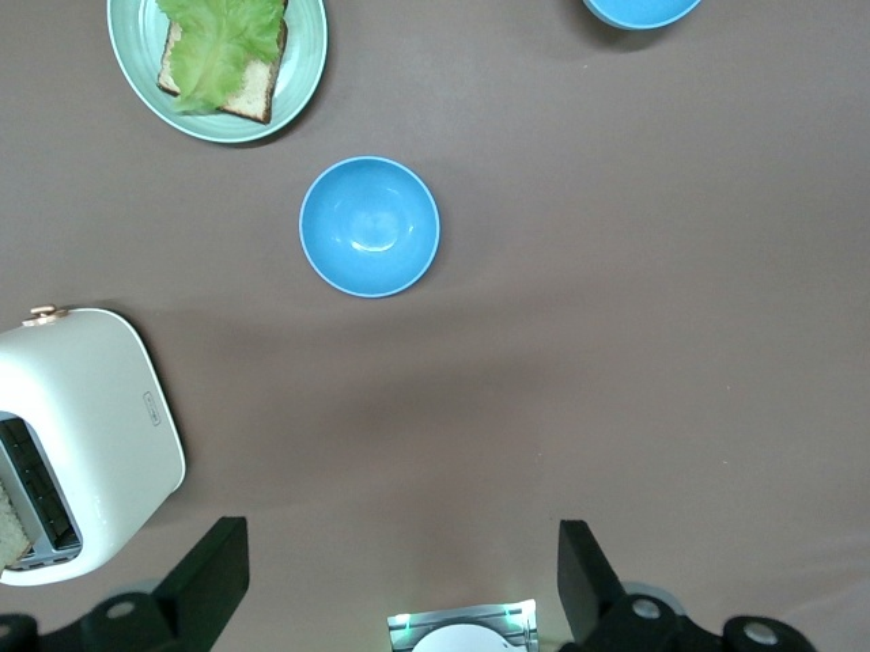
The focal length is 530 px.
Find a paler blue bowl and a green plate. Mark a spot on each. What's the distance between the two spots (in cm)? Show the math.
Paler blue bowl: at (370, 227), depth ≈ 55.1 cm
Green plate: at (306, 61), depth ≈ 50.3 cm
Difference across the image ≈ 16.1 cm
Depth difference = 55.1 − 50.3 = 4.8 cm
Straight-line distance = √(difference across the image² + depth difference²) = √(16.1² + 4.8²) = 16.8 cm
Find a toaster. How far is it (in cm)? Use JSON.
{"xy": [75, 455], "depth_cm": 45.1}
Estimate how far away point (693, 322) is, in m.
0.59
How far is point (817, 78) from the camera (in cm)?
52.8
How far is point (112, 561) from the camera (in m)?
0.66
